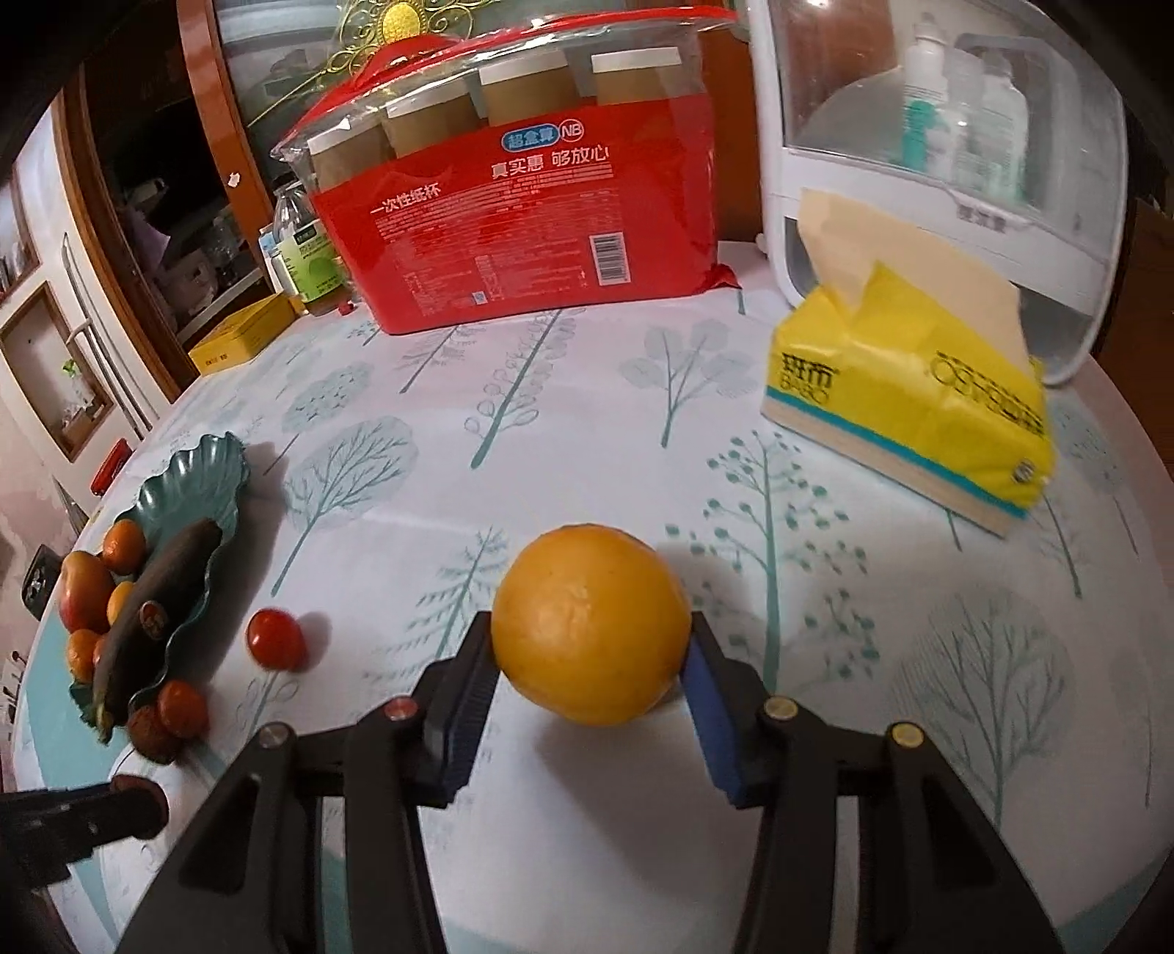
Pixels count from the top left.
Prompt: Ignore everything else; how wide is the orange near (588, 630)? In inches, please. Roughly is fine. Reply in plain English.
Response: A grasp on the orange near (588, 630) requires a jaw opening of about 2 inches.

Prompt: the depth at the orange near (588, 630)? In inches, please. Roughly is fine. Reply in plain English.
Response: The distance from the camera to the orange near (588, 630) is 4 inches.

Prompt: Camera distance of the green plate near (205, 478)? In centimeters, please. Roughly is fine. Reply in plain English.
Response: The green plate near (205, 478) is at a depth of 25 centimeters.

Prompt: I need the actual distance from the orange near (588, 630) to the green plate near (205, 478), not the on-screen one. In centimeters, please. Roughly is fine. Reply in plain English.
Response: The direct distance between the orange near (588, 630) and the green plate near (205, 478) works out to 33 centimeters.

